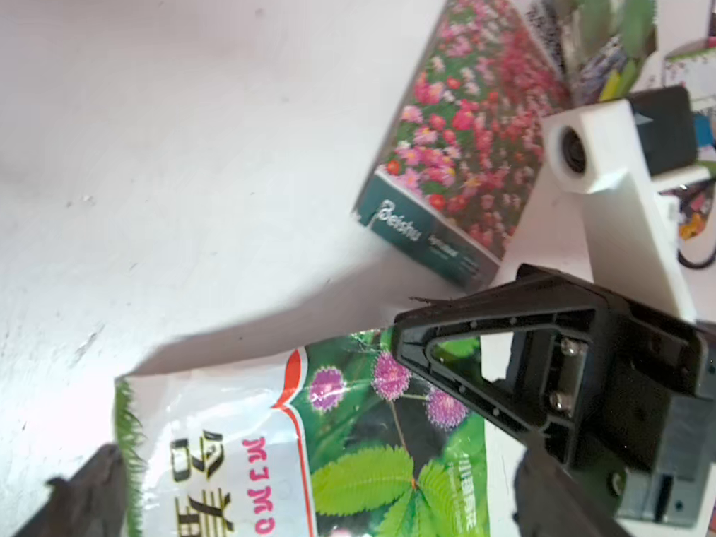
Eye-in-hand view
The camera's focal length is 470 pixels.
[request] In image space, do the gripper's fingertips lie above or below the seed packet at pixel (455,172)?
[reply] below
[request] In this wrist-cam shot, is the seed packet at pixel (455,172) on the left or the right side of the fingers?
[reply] right
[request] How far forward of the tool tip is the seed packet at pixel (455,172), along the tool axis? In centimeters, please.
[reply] roughly 15.8 cm
